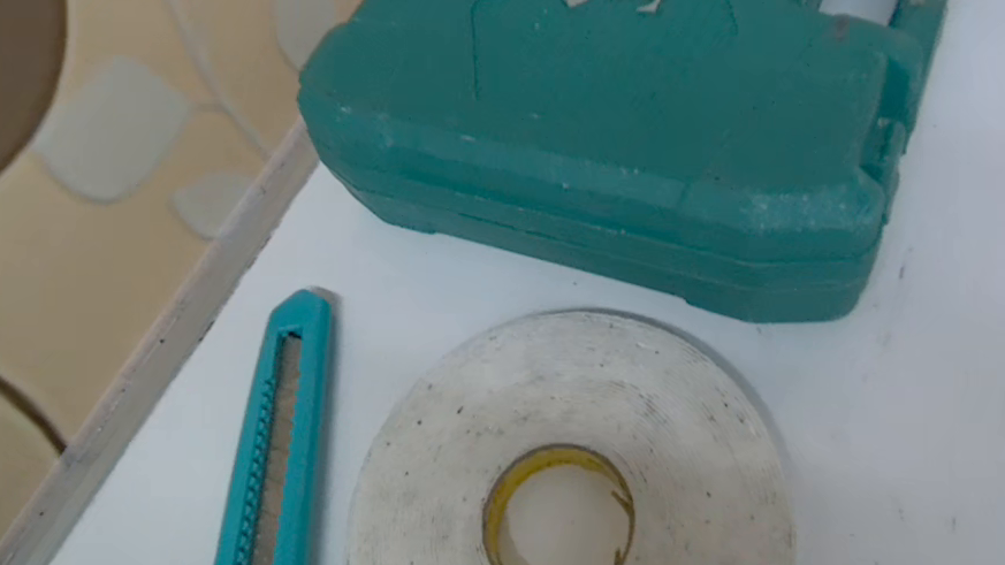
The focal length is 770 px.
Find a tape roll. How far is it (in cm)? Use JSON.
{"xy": [565, 556], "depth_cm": 20.9}
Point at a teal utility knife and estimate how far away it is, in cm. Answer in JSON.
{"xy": [250, 535], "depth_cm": 22.8}
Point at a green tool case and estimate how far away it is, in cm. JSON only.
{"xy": [633, 10], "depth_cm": 24.0}
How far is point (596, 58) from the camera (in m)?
0.233
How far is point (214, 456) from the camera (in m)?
0.258
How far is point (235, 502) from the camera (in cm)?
23.4
